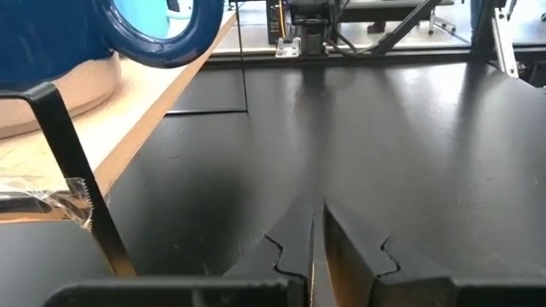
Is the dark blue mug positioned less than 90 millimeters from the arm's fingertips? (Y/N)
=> N
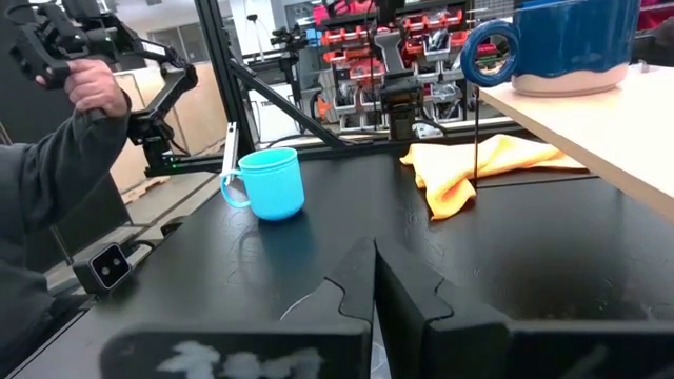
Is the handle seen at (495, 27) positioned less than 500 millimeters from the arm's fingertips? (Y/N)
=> Y
